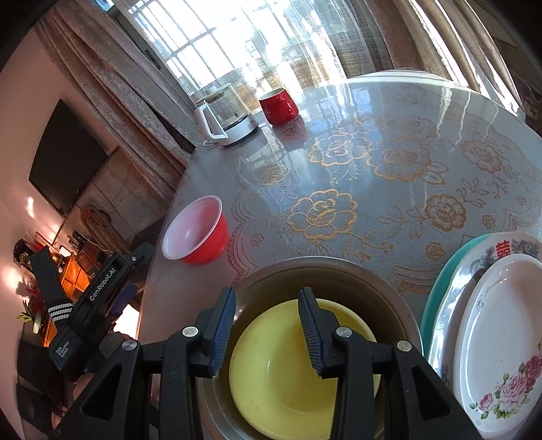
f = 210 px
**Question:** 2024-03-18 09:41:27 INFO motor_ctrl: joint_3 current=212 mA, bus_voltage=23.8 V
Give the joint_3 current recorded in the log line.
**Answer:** 212 mA

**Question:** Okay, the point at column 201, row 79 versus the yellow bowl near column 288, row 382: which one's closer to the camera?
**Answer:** yellow bowl near column 288, row 382

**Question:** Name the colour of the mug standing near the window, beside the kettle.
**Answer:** Red

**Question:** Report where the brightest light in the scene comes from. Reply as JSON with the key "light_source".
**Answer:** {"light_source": "window"}

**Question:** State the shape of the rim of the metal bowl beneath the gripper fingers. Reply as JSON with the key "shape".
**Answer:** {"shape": "round"}

